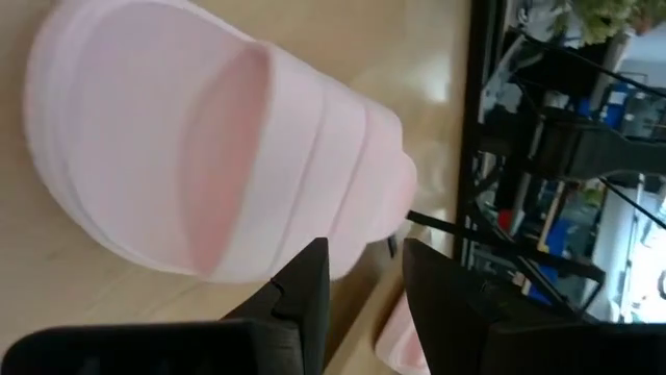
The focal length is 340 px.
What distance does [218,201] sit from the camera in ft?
0.367

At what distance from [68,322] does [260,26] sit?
143mm

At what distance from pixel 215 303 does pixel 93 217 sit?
0.101m

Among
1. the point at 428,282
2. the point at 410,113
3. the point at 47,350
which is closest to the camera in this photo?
the point at 47,350

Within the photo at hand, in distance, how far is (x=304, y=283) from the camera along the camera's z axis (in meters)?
0.073

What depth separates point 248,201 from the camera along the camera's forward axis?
11.2 cm

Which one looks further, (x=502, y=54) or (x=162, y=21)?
(x=502, y=54)

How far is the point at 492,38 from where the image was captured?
15.82 inches

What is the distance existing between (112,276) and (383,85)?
21.1 centimetres

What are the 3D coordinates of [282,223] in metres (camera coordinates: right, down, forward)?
(-0.020, 0.012, 0.126)

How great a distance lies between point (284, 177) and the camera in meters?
0.119

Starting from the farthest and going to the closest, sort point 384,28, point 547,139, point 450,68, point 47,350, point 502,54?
point 502,54 → point 547,139 → point 450,68 → point 384,28 → point 47,350

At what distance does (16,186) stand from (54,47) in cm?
4.9

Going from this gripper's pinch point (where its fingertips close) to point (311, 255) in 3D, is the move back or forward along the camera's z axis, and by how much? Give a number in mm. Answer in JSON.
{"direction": "back", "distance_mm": 20}

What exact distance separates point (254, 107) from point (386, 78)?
173 mm

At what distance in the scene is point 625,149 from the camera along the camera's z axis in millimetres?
394

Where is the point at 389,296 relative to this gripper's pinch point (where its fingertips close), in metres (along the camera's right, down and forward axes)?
(0.033, 0.066, 0.161)

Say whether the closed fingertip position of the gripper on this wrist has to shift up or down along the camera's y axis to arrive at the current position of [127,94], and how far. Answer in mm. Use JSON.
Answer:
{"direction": "up", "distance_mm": 46}

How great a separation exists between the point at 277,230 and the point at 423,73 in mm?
243

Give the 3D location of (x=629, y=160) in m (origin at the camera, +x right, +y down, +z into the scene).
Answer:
(0.350, -0.035, 0.397)

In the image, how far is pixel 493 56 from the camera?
16.45 inches

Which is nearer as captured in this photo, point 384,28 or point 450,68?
point 384,28

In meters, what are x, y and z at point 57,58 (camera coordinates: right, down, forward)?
(-0.066, -0.031, 0.080)

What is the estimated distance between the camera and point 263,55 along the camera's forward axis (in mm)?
112

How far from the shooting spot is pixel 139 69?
0.093 metres

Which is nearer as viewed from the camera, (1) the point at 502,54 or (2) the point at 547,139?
(2) the point at 547,139

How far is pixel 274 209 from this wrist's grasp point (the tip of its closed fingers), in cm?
3.6
